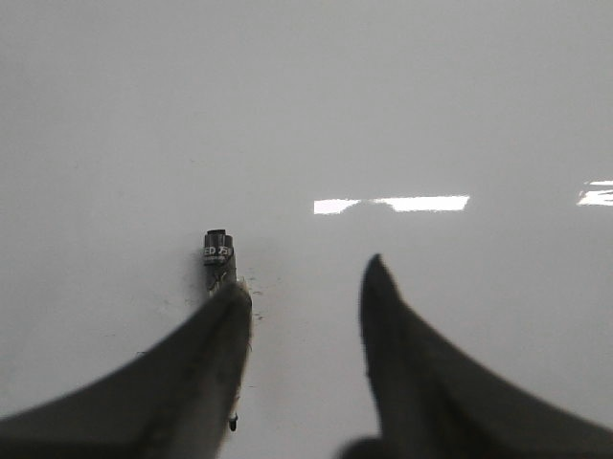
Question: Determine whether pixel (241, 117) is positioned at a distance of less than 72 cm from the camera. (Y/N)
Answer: Y.

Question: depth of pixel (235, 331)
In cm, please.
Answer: 10.7

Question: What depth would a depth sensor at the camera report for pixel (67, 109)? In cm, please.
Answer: 34.9

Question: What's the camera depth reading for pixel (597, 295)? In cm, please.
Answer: 35.7

